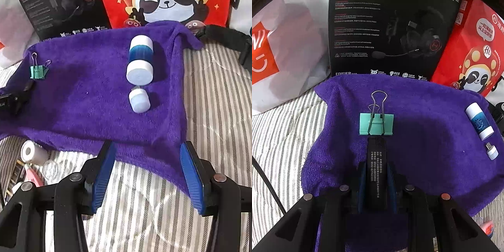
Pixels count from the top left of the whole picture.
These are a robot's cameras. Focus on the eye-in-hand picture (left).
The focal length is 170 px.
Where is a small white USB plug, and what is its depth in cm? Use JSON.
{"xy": [139, 101], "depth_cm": 20.0}
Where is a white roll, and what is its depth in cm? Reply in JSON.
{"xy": [30, 153], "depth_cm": 17.5}
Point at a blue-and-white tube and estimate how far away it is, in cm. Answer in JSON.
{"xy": [140, 64], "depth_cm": 21.4}
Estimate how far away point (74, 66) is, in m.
0.291
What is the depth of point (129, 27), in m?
0.274
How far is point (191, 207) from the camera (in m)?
0.146
